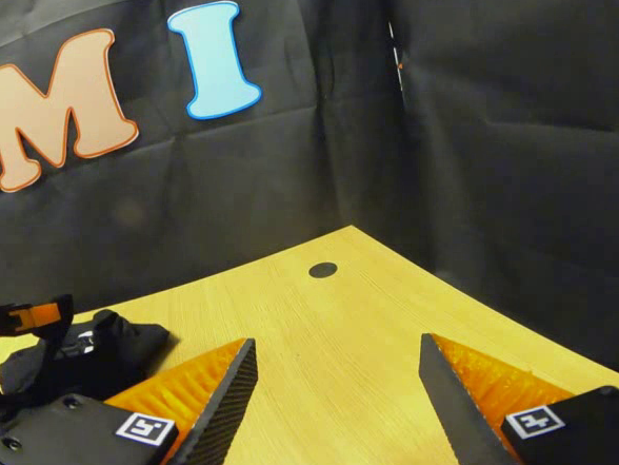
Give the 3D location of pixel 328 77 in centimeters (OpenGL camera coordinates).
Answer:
(4.1, 39.3, -70.8)

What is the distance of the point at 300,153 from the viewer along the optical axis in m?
0.731

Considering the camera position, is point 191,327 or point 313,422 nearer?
point 313,422

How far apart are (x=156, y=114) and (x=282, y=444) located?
66.0cm

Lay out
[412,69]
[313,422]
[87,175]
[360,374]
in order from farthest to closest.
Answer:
1. [412,69]
2. [87,175]
3. [360,374]
4. [313,422]

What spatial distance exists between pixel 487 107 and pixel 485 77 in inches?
3.06

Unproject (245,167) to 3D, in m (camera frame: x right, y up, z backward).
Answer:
(-0.133, 0.154, -0.701)

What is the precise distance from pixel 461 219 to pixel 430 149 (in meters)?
0.230

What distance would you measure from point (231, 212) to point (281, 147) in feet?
0.621

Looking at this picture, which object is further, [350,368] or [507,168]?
[507,168]

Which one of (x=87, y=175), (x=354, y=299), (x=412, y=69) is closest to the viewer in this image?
(x=354, y=299)

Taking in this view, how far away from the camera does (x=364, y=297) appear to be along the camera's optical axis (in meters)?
0.475

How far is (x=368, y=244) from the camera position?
63.7 centimetres

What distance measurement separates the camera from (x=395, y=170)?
2.827 feet

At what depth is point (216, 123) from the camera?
0.658m

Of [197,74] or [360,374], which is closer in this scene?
[360,374]

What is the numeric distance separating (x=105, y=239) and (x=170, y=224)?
150mm

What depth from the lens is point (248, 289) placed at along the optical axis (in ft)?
1.907

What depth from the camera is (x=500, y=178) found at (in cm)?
70.8

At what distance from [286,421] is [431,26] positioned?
92.6cm

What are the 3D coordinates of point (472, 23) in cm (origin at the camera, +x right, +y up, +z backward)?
(35.9, 52.6, -58.1)

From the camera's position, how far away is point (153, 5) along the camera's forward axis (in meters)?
0.529

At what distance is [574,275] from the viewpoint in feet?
1.973
